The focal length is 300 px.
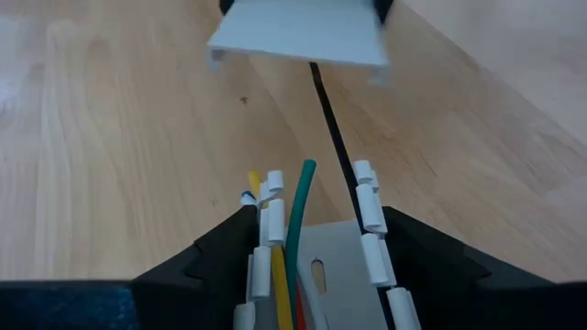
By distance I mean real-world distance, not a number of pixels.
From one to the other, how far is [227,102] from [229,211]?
2.80 inches

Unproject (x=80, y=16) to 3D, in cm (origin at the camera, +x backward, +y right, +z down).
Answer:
(-23.5, -17.2, -12.1)

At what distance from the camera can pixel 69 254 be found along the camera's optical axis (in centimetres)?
12.6

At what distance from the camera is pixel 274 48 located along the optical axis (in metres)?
0.08

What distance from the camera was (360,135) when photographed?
15.5 centimetres

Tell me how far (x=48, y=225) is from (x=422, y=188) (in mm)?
172

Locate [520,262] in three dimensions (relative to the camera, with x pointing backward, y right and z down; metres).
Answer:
(-0.113, 0.087, 0.037)

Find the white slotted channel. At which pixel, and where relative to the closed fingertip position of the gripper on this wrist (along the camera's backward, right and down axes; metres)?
[367,196], offset (0.020, 0.011, -0.010)

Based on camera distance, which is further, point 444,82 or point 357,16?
point 444,82

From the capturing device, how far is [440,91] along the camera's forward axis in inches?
6.70

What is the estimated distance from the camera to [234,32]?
85 millimetres

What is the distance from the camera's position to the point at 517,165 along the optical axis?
13.9 centimetres

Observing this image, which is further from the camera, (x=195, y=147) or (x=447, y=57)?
(x=447, y=57)

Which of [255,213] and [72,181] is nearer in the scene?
[255,213]

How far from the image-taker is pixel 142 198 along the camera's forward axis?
14.0 cm

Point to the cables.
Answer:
(295, 230)

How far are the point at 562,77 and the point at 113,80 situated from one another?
0.27m

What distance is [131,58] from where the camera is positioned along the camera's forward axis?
202mm

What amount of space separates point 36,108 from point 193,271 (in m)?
0.19
